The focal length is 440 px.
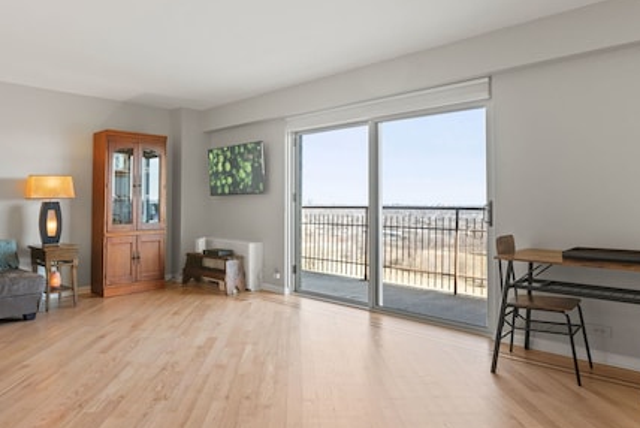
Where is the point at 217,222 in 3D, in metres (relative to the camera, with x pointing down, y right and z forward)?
(0.10, -1.44, 6.13)

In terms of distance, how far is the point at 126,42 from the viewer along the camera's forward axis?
3.52m

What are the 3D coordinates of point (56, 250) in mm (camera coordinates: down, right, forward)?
(374, -2748, 4495)

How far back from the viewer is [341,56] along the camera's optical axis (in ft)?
13.1

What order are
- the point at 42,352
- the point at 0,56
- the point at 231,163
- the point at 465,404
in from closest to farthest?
the point at 465,404, the point at 42,352, the point at 0,56, the point at 231,163

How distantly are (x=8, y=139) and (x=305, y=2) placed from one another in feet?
12.7

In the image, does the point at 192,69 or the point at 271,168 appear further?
the point at 271,168

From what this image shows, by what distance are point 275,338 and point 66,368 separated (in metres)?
1.49

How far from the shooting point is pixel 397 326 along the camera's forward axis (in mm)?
3984

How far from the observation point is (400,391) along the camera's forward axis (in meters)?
2.67

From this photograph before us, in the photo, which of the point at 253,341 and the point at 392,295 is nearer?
the point at 253,341

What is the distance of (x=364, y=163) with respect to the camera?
15.3 ft

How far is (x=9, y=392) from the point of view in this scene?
99.7 inches

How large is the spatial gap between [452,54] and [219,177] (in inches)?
137

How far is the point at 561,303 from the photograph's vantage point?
2.99 meters

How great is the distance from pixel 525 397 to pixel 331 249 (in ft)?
12.5

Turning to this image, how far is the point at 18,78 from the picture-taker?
4.53m

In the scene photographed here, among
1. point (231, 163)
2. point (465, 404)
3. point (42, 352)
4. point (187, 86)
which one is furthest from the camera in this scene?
point (231, 163)

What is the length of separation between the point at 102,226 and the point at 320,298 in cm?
268

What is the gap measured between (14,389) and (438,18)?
12.0 feet

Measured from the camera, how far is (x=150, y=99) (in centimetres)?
553

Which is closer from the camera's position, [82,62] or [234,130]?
[82,62]

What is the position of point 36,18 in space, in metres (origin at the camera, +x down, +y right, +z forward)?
(-1.40, -2.04, 3.01)
